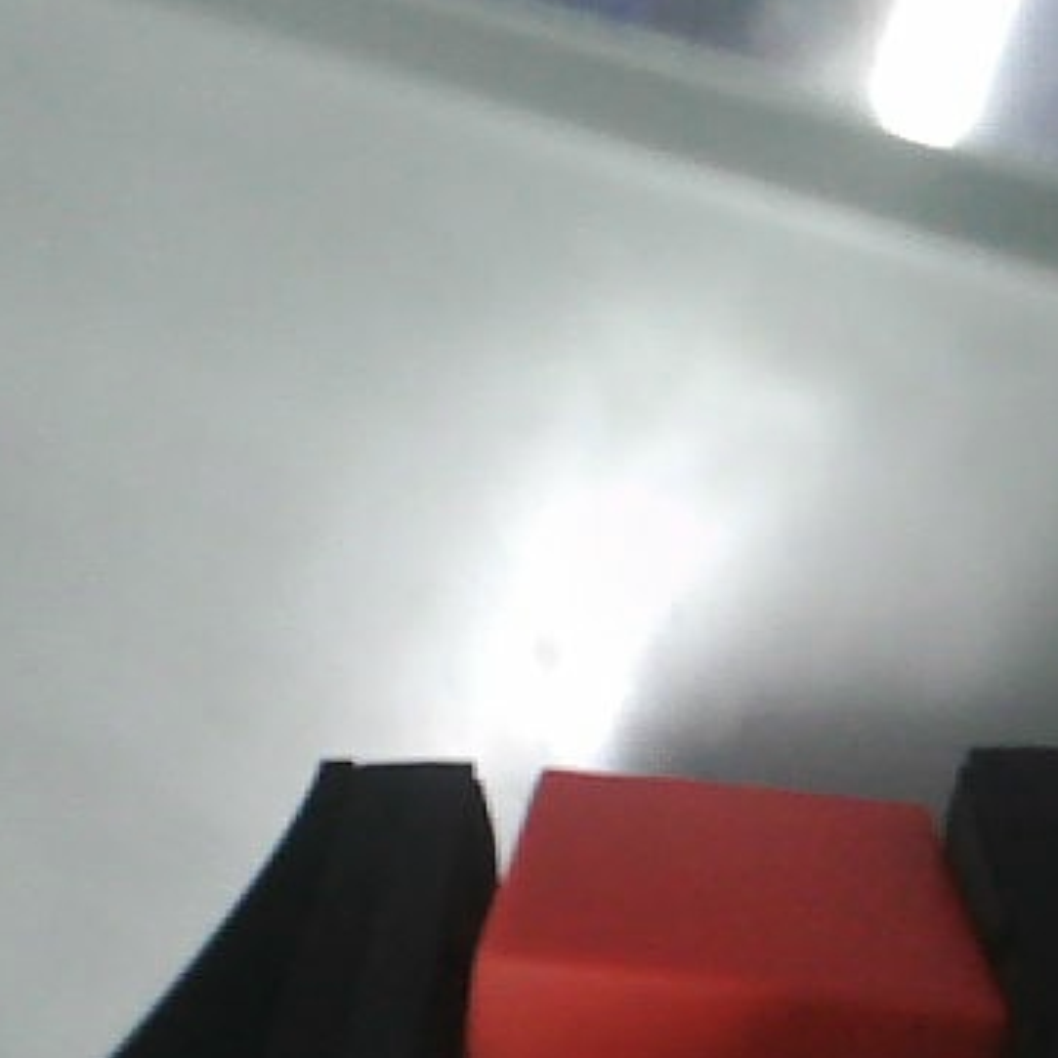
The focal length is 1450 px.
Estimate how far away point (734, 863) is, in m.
0.103
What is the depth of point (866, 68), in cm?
22.1
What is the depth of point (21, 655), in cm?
22.6
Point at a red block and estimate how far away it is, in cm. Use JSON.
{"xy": [740, 1012], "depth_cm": 8.7}
